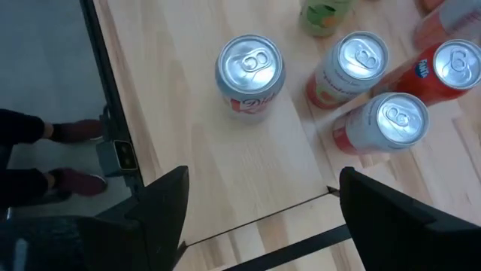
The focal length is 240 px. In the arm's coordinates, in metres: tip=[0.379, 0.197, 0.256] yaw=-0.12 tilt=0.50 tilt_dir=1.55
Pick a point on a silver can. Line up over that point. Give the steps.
Silver can: pixel (249, 64)
Where the gripper would land: (260, 173)
Offset right in the picture ≈ -0.011 m
Offset up in the picture ≈ 0.097 m
Picture right, in the arm's axes = (cos(yaw), sin(yaw)) = (cos(-0.12), sin(-0.12)) = (0.993, -0.120)
Picture up, in the arm's axes = (-sin(yaw), cos(yaw)) = (0.120, 0.993)
Move = offset right × picture right + offset up × picture up = -0.011 × (0.993, -0.120) + 0.097 × (0.120, 0.993) = (0.001, 0.098) m
Target = tip + move = (0.379, 0.197) + (0.001, 0.098) = (0.380, 0.295) m
Distance to move = √(0.001² + 0.098²) = 0.098 m
Lined up to begin with (within 0.02 m)? 0.098 ≥ 0.02, so no
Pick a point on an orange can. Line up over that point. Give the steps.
Orange can: pixel (453, 22)
Where the gripper would land: (260, 173)
Offset right in the picture ≈ 0.250 m
Offset up in the picture ≈ 0.193 m
Picture right, in the arm's axes = (cos(yaw), sin(yaw)) = (cos(-0.12), sin(-0.12)) = (0.993, -0.120)
Picture up, in the arm's axes = (-sin(yaw), cos(yaw)) = (0.120, 0.993)
Move = offset right × picture right + offset up × picture up = 0.250 × (0.993, -0.120) + 0.193 × (0.120, 0.993) = (0.271, 0.162) m
Target = tip + move = (0.379, 0.197) + (0.271, 0.162) = (0.650, 0.359) m
Distance to move = √(0.271² + 0.162²) = 0.316 m
Lined up to begin with (within 0.02 m)? 0.316 ≥ 0.02, so no
